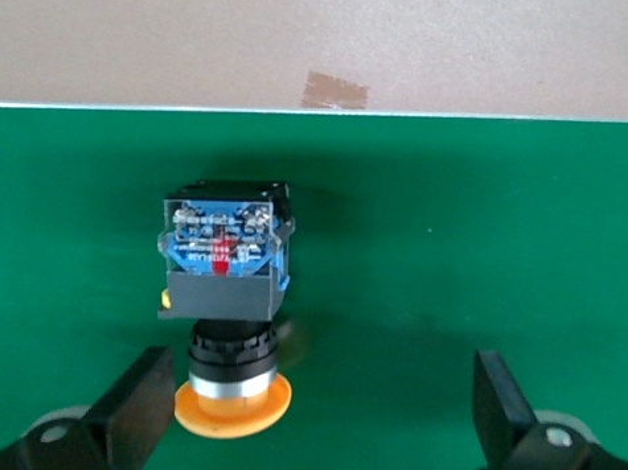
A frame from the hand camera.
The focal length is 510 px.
depth reading for the button at (226,280): 15.1 cm
claw alignment to the button at (226,280): 2.9 cm to the left, 3.1 cm up
